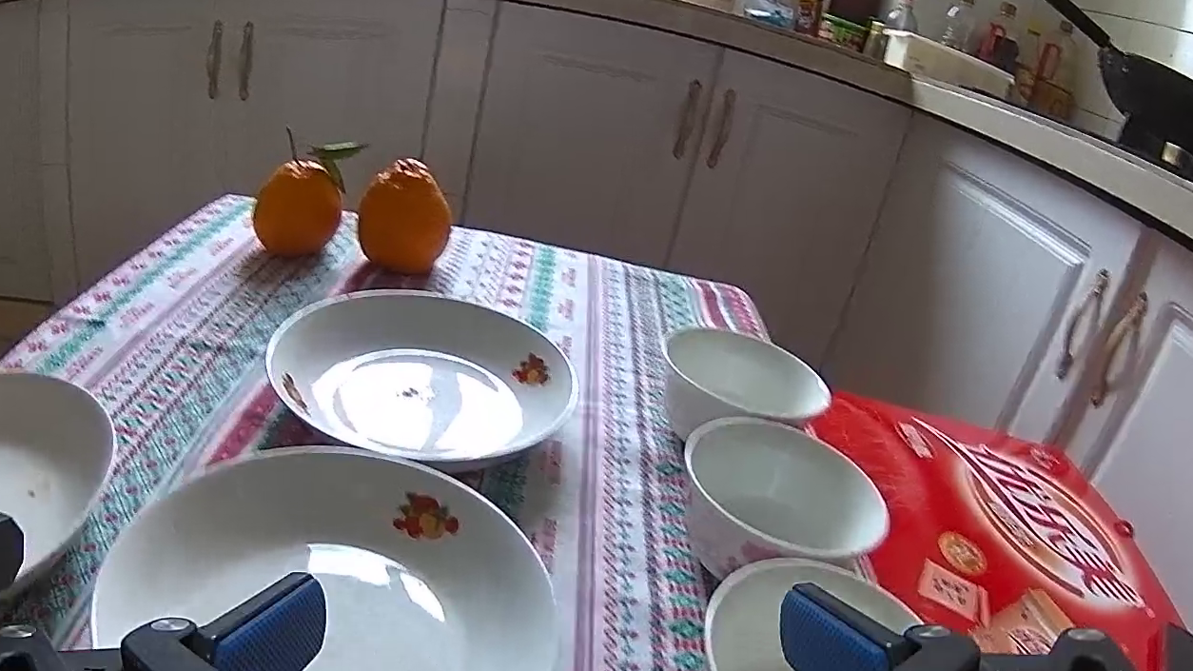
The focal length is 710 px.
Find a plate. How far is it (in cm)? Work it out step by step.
Pixel: (449, 384)
Opposite edges: (271, 339), (569, 414)
Size in the image = sqrt((569 - 271)^2 + (414 - 339)^2) = 307 px
Actual size ≈ 18.5 cm
Distance from the camera = focal length * actual size / size in the image = 710 * 18.5 / 307 = 42.8 cm
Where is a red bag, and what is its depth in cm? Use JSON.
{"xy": [999, 547], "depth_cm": 43.8}
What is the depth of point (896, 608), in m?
0.276
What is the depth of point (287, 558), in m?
0.300
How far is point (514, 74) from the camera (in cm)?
109.2
